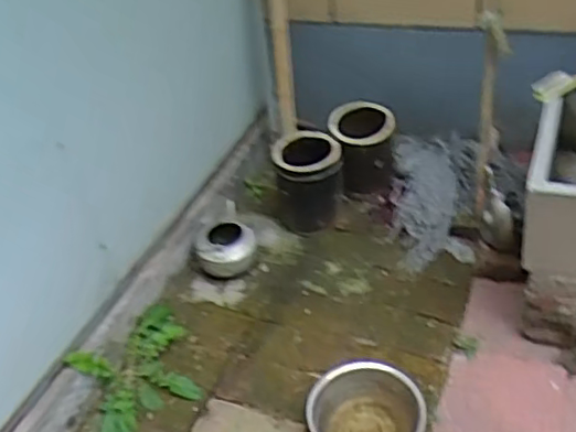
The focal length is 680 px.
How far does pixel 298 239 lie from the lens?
6.248 ft

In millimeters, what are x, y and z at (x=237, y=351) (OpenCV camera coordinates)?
(-119, 321, 1629)

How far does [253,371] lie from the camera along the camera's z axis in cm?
158.0

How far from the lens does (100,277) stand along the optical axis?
60.90 inches

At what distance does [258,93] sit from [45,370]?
1.026 m

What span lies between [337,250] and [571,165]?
0.659 metres

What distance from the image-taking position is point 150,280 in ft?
5.561

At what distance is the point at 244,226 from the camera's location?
1819mm

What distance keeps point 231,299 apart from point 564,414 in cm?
83.2

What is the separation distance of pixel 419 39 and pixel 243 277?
33.16 inches

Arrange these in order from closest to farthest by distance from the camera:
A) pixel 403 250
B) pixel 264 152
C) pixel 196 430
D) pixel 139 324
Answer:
pixel 196 430 → pixel 139 324 → pixel 403 250 → pixel 264 152

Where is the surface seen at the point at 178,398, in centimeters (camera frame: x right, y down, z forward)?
(-24.4, 40.7, 153.1)

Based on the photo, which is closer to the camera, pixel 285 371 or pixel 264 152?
pixel 285 371

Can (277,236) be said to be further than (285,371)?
Yes

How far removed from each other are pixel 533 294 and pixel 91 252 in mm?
995

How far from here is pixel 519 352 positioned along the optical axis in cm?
155.7

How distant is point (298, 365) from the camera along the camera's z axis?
1.584 metres

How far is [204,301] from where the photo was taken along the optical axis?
5.719 ft

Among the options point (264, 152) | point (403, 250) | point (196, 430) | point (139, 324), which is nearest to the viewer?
point (196, 430)

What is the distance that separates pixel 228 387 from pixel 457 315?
586mm

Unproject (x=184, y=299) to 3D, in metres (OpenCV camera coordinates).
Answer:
(-0.261, 0.211, 1.738)

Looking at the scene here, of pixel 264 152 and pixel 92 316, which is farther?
pixel 264 152

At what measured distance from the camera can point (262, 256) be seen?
185.5 cm
